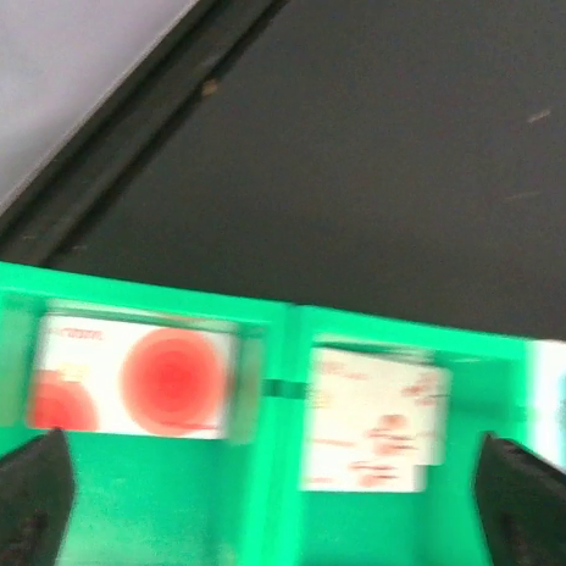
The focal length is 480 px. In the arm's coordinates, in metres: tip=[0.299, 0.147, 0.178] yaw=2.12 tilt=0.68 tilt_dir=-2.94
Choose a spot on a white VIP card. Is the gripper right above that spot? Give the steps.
White VIP card: at (107, 377)
Spot straight below the gripper: (196, 416)
Error right in the picture ≈ -0.043 m
Error up in the picture ≈ 0.019 m
Picture right, in the arm's axes = (cos(yaw), sin(yaw)) = (cos(2.12), sin(2.12)) = (-0.522, 0.853)
Picture up, in the arm's axes = (-sin(yaw), cos(yaw)) = (-0.853, -0.522)
Move = error right × picture right + error up × picture up = -0.043 × (-0.522, 0.853) + 0.019 × (-0.853, -0.522) = (0.006, -0.047) m
Goal = tip + move = (0.299, 0.147) + (0.006, -0.047) = (0.305, 0.100) m
Distance to move = √(0.006² + (-0.047)²) = 0.047 m
Lined up (within 0.02 m)? 0.047 ≥ 0.02, so no
